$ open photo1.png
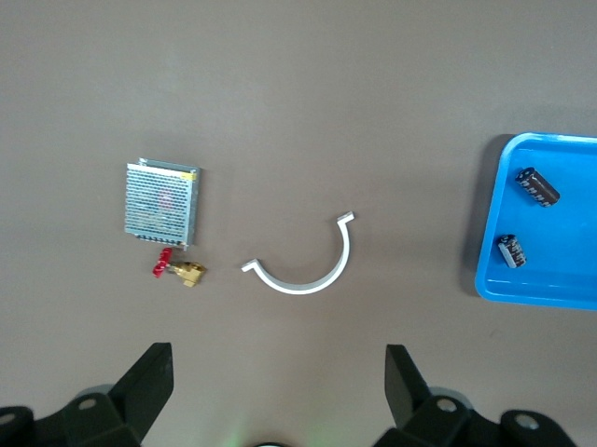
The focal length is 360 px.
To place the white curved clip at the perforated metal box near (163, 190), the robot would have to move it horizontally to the left in the image.
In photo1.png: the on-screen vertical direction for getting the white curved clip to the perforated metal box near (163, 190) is up
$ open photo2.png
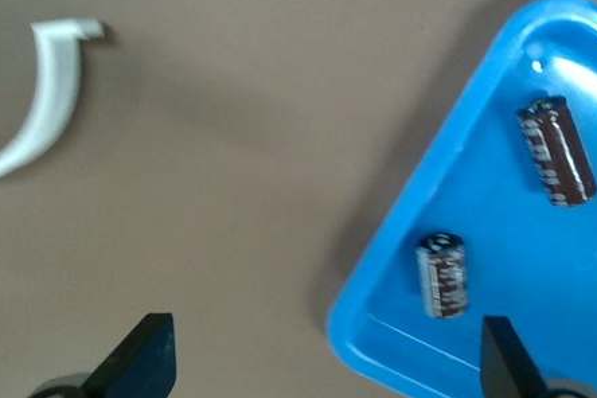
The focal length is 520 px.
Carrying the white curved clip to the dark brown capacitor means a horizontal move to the right in the frame.
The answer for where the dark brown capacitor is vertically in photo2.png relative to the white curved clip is down.
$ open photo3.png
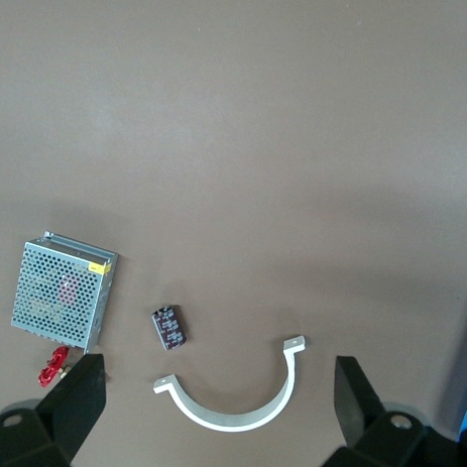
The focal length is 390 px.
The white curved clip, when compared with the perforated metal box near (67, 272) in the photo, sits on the right.
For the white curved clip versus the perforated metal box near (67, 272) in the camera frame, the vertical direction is down.
